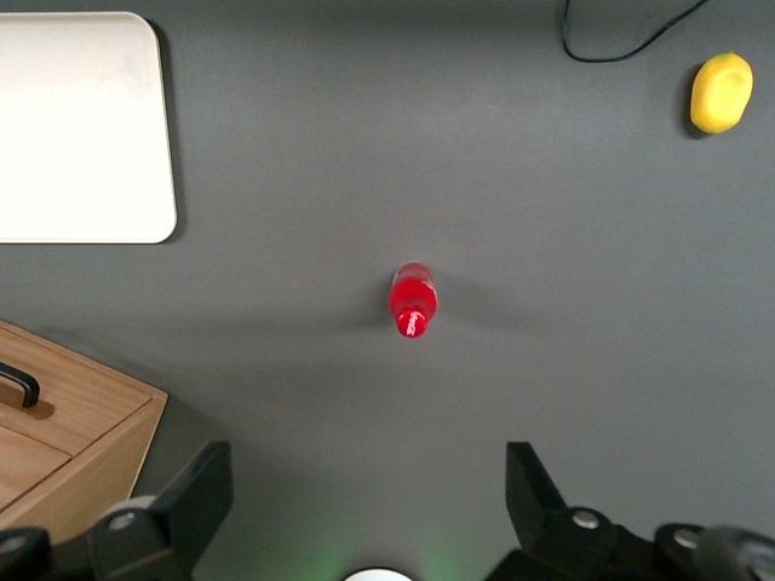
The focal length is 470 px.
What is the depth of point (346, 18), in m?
0.539
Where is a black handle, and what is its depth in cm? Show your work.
Pixel: (26, 380)
Edge pixels: (9, 366), (36, 402)
Size in the image = sqrt((36 - 9)**2 + (402 - 366)**2) = 45 px
Real size ~ 5.0 cm
Distance = focal length * real size / size in the image = 470 * 5.0 / 45 = 52.2 cm
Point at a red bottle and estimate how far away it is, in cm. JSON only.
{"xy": [413, 301], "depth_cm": 44.5}
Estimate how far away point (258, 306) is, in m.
0.620
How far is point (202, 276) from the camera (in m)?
0.613
